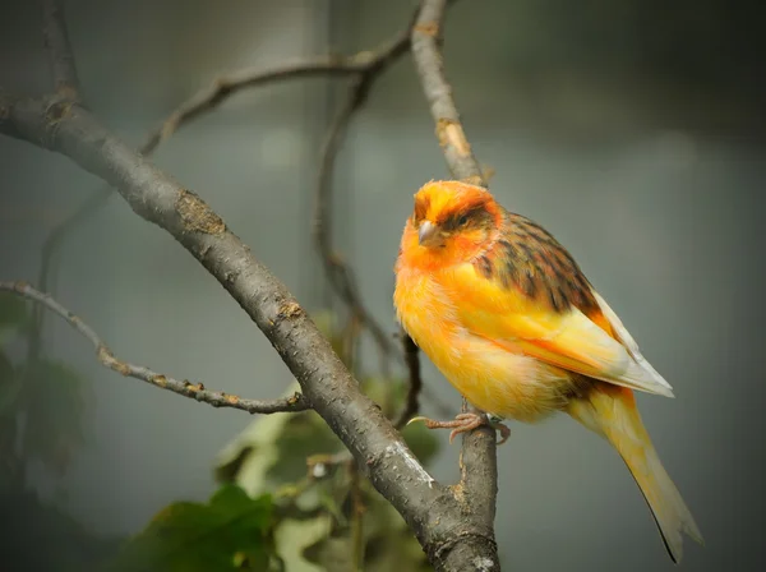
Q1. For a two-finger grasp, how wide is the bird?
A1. About 0.058 m.

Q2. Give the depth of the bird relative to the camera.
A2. About 0.320 m.

